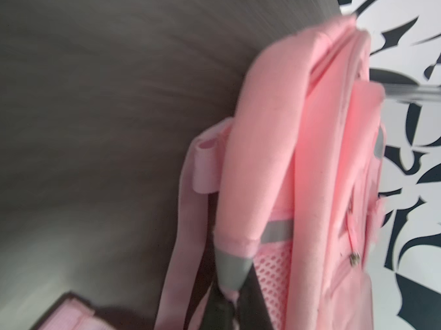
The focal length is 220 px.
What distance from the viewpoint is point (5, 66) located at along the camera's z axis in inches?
2.55

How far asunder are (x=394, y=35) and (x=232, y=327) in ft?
1.71

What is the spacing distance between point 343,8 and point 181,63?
0.37 m

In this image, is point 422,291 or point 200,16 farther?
point 422,291

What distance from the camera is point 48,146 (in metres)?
0.08

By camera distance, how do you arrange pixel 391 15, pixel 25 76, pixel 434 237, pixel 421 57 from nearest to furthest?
1. pixel 25 76
2. pixel 391 15
3. pixel 421 57
4. pixel 434 237

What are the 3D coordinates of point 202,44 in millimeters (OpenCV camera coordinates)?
(-9, -61, 114)

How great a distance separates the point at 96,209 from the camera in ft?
0.31

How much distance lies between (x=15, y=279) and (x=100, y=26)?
0.09 meters

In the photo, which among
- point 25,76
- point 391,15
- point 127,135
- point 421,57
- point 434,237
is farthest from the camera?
point 434,237

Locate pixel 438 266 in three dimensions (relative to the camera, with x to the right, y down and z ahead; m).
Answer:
(0.565, 0.245, 0.556)

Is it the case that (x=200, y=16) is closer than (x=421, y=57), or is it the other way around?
(x=200, y=16)

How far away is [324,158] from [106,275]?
0.347ft

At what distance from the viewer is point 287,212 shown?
0.297 feet

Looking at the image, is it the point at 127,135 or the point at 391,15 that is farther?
the point at 391,15

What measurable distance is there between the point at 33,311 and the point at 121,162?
0.06m

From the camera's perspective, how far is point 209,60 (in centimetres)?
12.0

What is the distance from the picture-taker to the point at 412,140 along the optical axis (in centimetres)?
59.0

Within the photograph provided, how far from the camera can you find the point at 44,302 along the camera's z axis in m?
0.09

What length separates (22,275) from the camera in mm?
81

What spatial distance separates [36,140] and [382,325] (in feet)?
2.88

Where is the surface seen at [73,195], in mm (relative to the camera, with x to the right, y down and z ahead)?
(-55, 10, 86)

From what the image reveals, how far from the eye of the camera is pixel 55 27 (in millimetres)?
70
